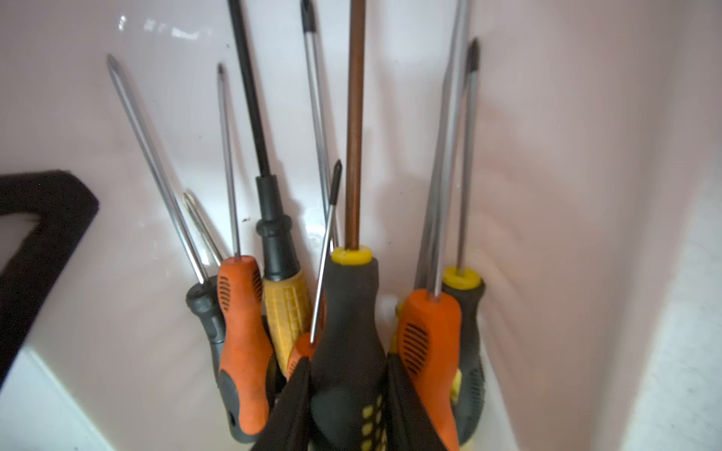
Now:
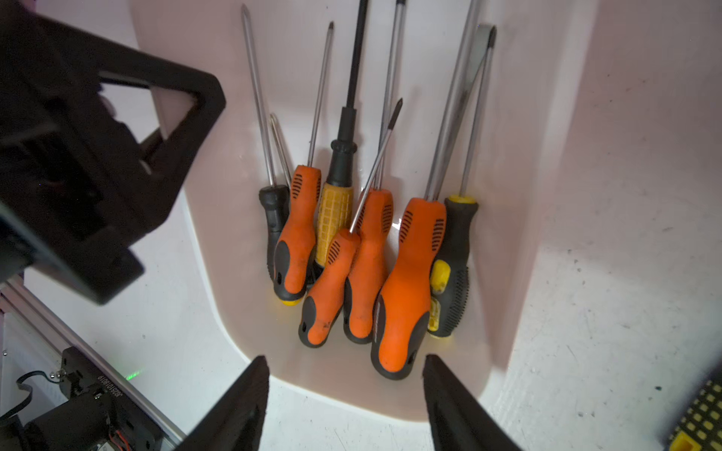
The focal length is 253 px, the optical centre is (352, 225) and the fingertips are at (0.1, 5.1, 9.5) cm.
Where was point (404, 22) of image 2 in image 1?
[322, 56]
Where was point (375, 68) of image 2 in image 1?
[295, 118]
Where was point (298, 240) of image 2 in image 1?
[244, 364]
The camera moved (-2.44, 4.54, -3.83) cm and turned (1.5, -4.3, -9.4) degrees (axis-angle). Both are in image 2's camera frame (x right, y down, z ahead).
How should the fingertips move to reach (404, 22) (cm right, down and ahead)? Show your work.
In image 1: (322, 56)
Lens distortion: small, but non-square pixels can throw off triangulation
Estimated depth ≈ 14.7 cm
Right of the camera ≈ 3.0 cm
Down from the camera ≈ -11.0 cm
Offset = (right, down, depth) - fingertips = (3.0, -11.0, 14.7) - (0.1, 5.1, 9.5) = (2.9, -16.1, 5.2) cm
Between the fingers? no
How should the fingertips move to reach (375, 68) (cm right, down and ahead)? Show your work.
In image 1: (295, 118)
Lens distortion: small, but non-square pixels can throw off triangulation
Estimated depth ≈ 15.7 cm
Right of the camera ≈ 1.4 cm
Down from the camera ≈ -9.0 cm
Offset = (right, down, depth) - fingertips = (1.4, -9.0, 15.7) - (0.1, 5.1, 9.5) = (1.3, -14.1, 6.2) cm
Between the fingers? no
